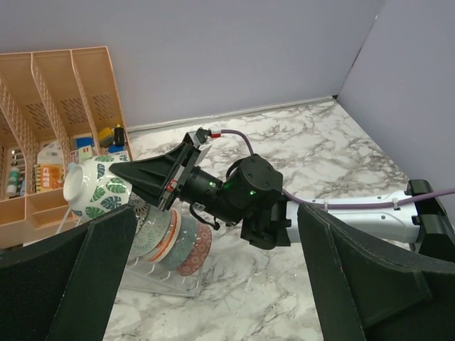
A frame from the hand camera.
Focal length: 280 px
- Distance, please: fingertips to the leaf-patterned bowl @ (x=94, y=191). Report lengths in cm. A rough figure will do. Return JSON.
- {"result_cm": 28}
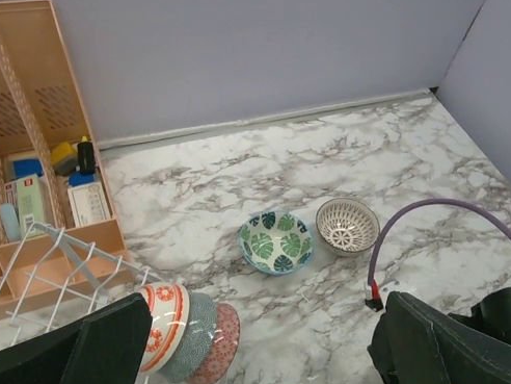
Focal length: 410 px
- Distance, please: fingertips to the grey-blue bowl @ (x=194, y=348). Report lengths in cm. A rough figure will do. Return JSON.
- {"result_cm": 35}
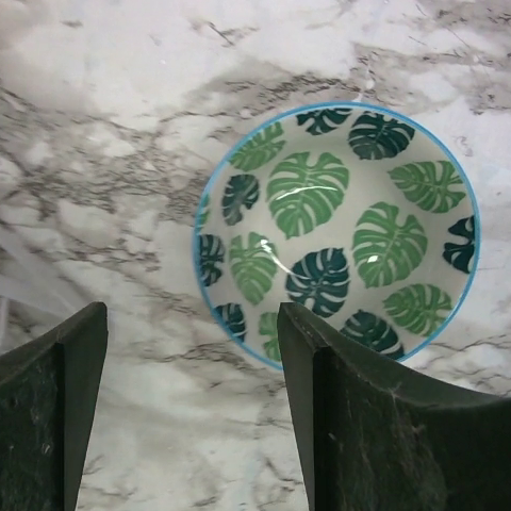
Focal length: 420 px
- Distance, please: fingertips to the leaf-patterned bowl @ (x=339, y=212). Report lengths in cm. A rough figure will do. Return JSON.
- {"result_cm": 11}
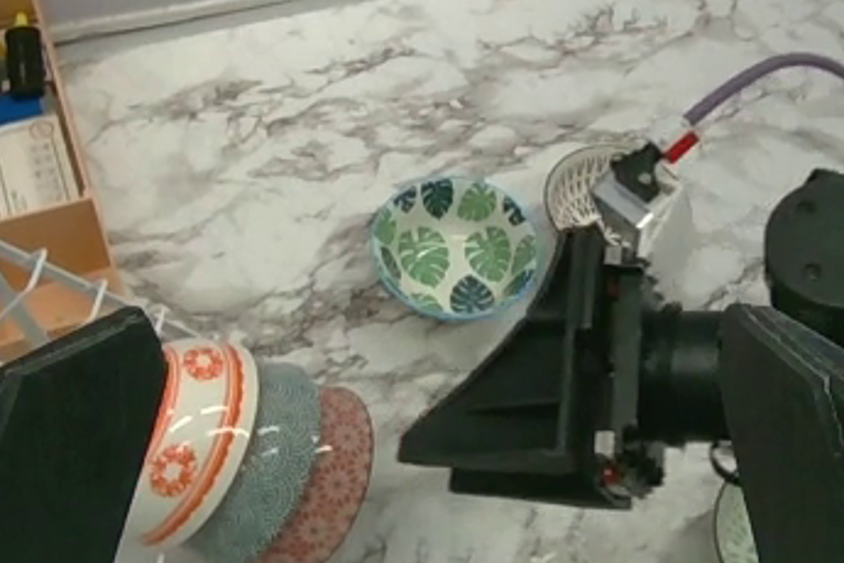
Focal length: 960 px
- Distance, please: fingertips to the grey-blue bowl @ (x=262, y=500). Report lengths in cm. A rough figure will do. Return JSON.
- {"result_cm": 37}
